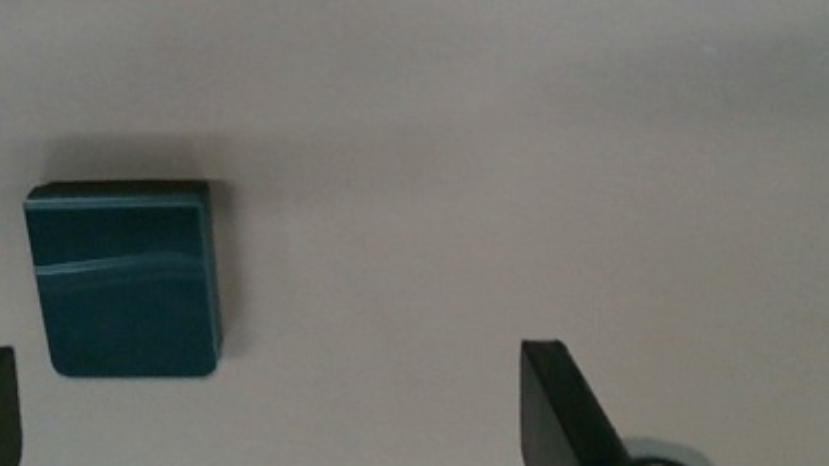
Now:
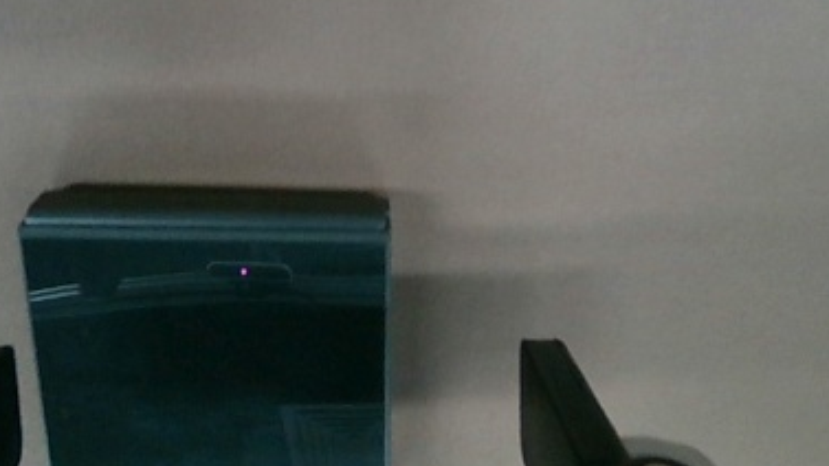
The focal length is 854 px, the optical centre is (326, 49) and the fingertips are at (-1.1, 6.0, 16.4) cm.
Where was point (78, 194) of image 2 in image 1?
[63, 186]
